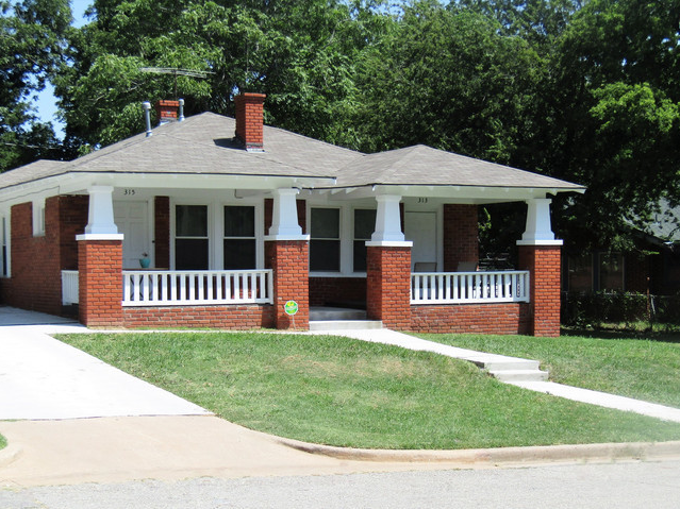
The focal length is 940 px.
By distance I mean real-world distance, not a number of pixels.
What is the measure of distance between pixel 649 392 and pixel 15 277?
15643mm

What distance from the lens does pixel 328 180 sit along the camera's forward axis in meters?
18.0

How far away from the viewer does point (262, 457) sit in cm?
883

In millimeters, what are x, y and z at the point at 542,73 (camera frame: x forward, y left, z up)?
(27689, -5943, 5319)

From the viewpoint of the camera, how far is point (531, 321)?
20.4 meters

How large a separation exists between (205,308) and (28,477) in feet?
33.1

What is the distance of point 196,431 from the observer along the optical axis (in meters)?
9.62

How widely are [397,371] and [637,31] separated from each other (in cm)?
1455

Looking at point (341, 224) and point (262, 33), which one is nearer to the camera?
point (341, 224)

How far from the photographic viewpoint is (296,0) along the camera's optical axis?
3761 centimetres

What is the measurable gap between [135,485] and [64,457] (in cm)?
97

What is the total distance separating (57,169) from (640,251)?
19.5 meters

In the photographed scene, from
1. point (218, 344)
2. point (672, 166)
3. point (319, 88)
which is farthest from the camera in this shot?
point (319, 88)

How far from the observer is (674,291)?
105 feet

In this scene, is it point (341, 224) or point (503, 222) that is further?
point (503, 222)

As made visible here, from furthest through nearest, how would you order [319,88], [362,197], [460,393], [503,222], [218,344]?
[319,88], [503,222], [362,197], [218,344], [460,393]

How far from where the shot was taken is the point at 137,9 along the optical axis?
3609cm

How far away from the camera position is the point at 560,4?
3561 cm

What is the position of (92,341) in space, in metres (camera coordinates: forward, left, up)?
(14.91, 3.95, -1.39)

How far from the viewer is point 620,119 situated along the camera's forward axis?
22386mm

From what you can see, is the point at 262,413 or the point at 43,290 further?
the point at 43,290

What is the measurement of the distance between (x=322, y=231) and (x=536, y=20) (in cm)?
2539

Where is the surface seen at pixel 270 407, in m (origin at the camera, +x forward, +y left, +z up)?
(10.88, 0.80, -1.78)
